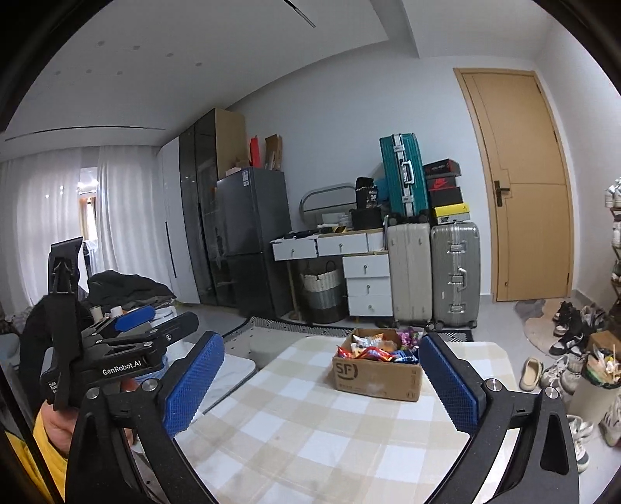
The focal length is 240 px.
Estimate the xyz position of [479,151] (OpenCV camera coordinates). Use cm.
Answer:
(150.5, -113.2, 170.7)

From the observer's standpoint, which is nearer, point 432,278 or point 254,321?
point 432,278

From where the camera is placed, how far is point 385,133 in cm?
206.6

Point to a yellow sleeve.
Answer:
(49, 461)

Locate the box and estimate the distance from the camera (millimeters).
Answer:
(379, 376), 502 millimeters

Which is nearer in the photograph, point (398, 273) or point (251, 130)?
point (398, 273)

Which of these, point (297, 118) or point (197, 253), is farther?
point (197, 253)

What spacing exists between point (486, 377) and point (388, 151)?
1792 millimetres

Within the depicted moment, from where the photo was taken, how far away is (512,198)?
1657mm

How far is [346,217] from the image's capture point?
2.166 metres

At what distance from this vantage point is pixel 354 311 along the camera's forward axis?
2084 mm

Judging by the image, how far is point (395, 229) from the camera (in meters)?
1.720

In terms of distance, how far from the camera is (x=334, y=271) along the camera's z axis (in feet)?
7.121

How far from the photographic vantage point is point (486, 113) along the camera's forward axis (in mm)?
1564

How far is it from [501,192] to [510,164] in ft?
1.076

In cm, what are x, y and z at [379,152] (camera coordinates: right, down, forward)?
(57.5, -116.8, 214.5)

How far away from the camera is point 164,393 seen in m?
0.061

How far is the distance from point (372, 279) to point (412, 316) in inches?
17.61

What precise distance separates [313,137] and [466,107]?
1718 millimetres
